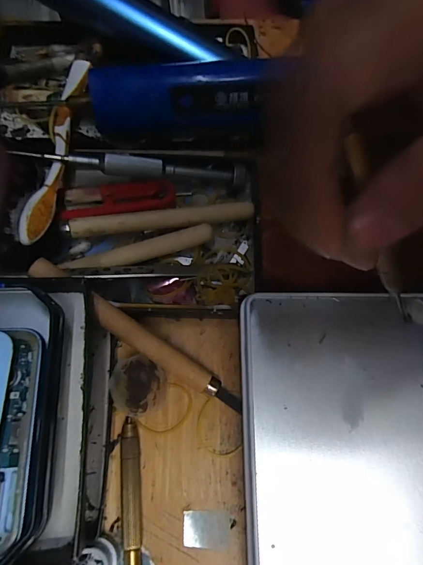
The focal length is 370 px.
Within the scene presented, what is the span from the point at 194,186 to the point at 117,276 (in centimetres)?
7.6

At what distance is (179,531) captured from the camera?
0.542ft

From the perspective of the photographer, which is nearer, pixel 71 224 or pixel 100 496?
pixel 100 496

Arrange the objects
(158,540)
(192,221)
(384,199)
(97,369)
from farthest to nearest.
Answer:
(192,221)
(97,369)
(158,540)
(384,199)

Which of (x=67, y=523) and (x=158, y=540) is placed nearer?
(x=67, y=523)

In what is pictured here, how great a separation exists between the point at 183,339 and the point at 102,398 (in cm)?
5.0

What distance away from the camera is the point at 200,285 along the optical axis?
0.670 feet

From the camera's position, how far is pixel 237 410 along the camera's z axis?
0.184 meters

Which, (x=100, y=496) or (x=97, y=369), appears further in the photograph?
(x=97, y=369)

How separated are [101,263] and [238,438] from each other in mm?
115

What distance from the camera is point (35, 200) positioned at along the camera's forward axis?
0.184 m

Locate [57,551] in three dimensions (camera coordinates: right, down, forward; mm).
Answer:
(-55, 96, 130)

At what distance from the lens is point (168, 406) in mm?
184

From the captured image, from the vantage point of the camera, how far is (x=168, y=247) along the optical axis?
20.3 cm

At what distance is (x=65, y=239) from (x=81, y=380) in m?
0.082

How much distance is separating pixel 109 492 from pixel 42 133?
0.715 ft

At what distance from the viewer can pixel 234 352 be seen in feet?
0.647

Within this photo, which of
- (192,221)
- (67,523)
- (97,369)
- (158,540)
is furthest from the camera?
(192,221)

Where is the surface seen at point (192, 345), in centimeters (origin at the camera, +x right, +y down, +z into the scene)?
(-1.0, 3.4, 19.8)

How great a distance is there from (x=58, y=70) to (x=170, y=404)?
9.09 inches

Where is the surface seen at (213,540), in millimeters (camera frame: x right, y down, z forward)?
(1, 116, 165)

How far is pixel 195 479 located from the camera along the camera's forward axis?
0.569 ft

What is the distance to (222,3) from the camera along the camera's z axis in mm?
352
